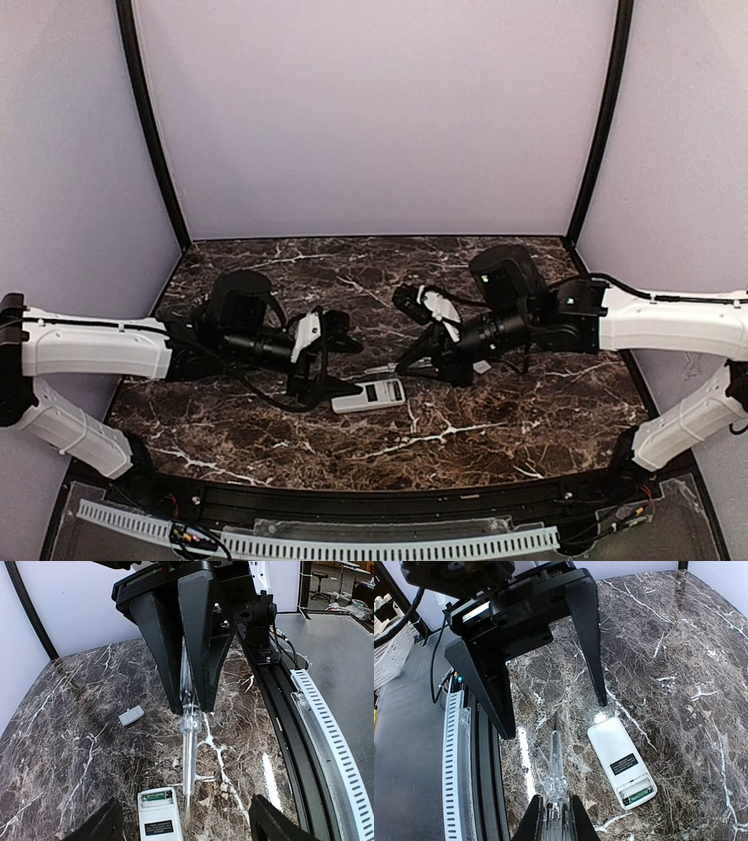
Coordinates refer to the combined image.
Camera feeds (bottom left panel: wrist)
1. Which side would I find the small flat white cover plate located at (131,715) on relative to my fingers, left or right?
Left.
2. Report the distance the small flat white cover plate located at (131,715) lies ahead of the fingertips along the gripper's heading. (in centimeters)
27.9 centimeters.
